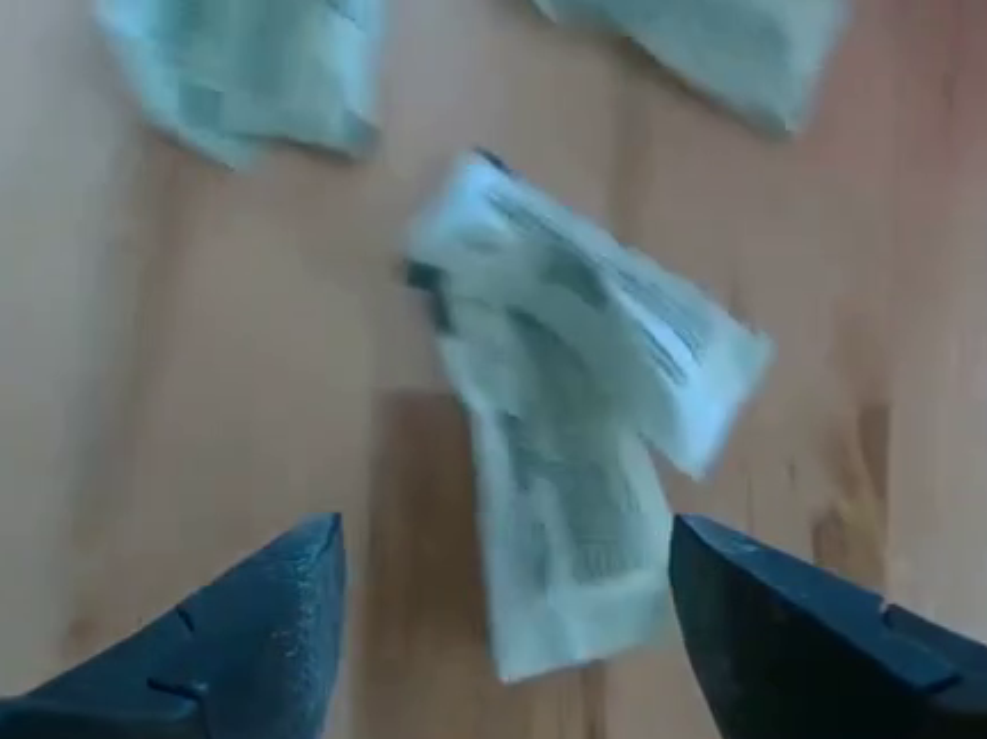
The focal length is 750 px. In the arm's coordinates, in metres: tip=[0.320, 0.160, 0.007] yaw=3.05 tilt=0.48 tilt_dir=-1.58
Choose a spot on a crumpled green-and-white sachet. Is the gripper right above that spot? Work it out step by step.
Crumpled green-and-white sachet: pixel (585, 438)
Where the gripper would land: (514, 538)
Error right in the picture ~ 0.011 m
Error up in the picture ~ 0.015 m
Picture right, in the arm's axes = (cos(yaw), sin(yaw)) = (cos(3.05), sin(3.05)) = (-0.996, 0.091)
Picture up, in the arm's axes = (-sin(yaw), cos(yaw)) = (-0.091, -0.996)
Move = error right * picture right + error up * picture up = 0.011 * (-0.996, 0.091) + 0.015 * (-0.091, -0.996) = (-0.012, -0.014) m
Goal = tip + move = (0.320, 0.160) + (-0.012, -0.014) = (0.308, 0.146) m
Distance to move = sqrt((-0.012)**2 + (-0.014)**2) = 0.018 m
Lined up (within 0.02 m)? 0.018 < 0.02, so yes
